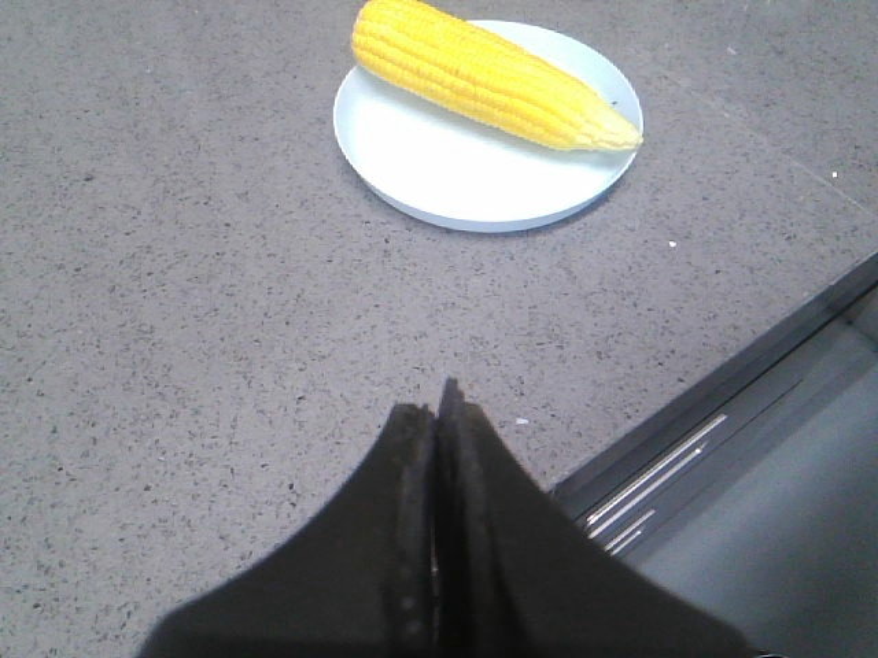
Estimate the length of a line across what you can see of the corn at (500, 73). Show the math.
Physical span ≈ 4.6 cm
Opposite edges: (480, 121), (514, 44)
Span in pixels = √((514 − 480)² + (121 − 44)²) = 84 px
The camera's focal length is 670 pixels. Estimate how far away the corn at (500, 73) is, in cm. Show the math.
Depth = focal length × physical span / span in pixels = 670 × 4.6 / 84 = 36.7 cm
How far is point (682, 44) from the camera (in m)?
0.479
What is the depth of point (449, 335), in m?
0.333
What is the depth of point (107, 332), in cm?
33.4
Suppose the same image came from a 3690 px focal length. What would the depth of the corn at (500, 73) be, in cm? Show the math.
Depth = focal length × physical span / span in pixels = 3690 × 4.6 / 84 = 202.1 cm
